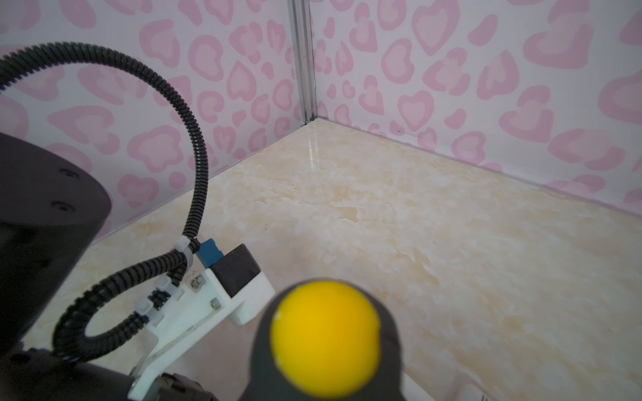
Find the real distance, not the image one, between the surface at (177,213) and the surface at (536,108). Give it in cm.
Close to 58.1 centimetres.
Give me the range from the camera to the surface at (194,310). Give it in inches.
Somewhere near 5.7 inches.
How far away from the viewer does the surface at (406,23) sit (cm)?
39.5 centimetres from the camera.
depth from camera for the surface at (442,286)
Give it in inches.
Approximately 9.8 inches.
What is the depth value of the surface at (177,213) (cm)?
About 37.2 centimetres from the camera.
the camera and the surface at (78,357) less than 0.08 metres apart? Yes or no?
no
